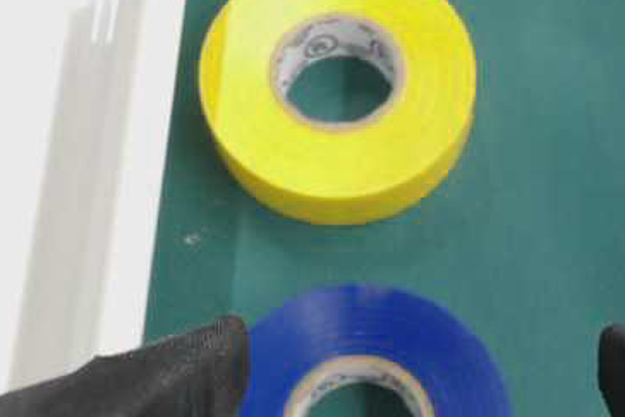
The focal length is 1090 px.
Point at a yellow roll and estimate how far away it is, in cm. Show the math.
Position in the image: (315, 7)
Edge pixels: (200, 90), (474, 90)
Span in pixels = 474 - 200 = 274 px
Real span ~ 7.3 cm
Depth = focal length * real span / span in pixels = 1090 * 7.3 / 274 = 29.0 cm
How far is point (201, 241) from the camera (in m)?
0.296
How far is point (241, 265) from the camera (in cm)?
29.4
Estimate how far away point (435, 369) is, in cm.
26.9
